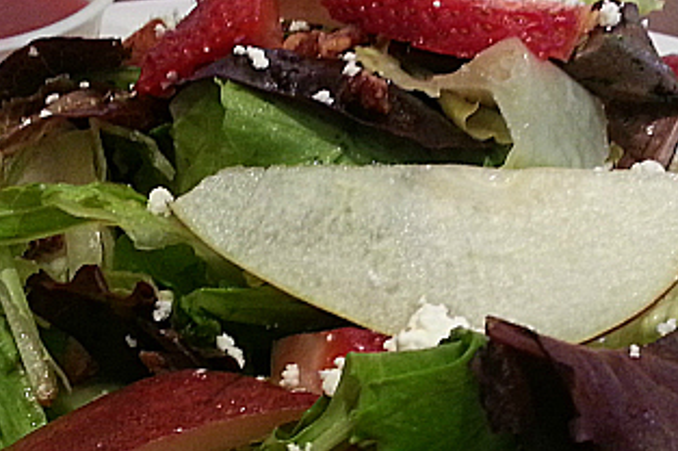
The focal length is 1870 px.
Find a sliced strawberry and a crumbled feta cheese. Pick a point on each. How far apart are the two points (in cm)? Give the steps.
Sliced strawberry: at (447, 11), depth ~ 26.9 cm
Crumbled feta cheese: at (425, 328), depth ~ 23.3 cm
Difference in the image plane ~ 4.4 cm
Depth difference = 26.9 - 23.3 = 3.6 cm
Straight-line distance = sqrt(difference in the image plane**2 + depth difference**2) = sqrt(4.4**2 + 3.6**2) = 5.7 cm
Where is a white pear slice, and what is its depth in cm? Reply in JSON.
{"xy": [460, 239], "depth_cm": 24.5}
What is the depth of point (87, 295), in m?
0.254
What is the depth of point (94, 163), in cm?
28.2
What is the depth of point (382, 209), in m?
0.249
